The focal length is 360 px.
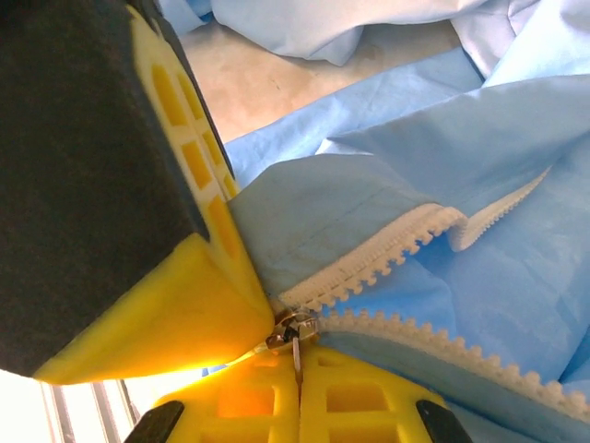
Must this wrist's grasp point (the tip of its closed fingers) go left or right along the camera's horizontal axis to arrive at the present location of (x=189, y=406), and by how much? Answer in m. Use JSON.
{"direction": "left", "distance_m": 0.019}

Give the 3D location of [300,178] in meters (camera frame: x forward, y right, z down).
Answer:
(0.079, 0.001, -0.010)

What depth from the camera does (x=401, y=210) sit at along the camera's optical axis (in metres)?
0.077

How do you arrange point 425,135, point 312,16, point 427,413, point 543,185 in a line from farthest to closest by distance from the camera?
point 312,16, point 543,185, point 425,135, point 427,413

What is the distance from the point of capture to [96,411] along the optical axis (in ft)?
0.769

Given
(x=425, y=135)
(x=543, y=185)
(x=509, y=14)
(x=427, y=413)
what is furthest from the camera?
(x=509, y=14)

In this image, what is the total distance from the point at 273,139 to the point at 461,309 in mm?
152

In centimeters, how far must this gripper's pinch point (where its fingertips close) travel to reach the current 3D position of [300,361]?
1.6

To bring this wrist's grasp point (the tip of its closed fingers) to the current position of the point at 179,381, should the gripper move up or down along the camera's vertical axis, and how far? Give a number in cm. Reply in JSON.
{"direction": "down", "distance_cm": 6.3}

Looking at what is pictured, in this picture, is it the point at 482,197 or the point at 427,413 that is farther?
the point at 482,197

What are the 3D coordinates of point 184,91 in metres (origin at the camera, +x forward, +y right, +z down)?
(0.076, -0.023, -0.028)

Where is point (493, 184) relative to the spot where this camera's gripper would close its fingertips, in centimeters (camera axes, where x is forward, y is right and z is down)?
(5.3, 8.0, -5.2)

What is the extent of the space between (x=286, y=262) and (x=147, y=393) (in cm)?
20.5

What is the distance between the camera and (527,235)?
16.5 centimetres

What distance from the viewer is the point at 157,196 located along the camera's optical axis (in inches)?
1.85

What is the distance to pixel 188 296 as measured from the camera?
0.054 metres

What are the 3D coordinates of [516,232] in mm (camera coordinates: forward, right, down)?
(167, 103, 3)

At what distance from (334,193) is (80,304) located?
51mm

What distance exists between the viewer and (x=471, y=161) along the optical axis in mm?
140

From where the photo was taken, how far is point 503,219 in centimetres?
16.9

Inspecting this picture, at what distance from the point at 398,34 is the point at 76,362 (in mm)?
284

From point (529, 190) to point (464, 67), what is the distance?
107 millimetres

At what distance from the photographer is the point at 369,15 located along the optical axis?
0.743 ft

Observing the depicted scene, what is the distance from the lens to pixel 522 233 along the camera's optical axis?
0.166 m

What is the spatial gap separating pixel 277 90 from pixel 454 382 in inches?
9.68

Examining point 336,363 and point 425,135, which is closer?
point 336,363

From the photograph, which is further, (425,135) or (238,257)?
(425,135)
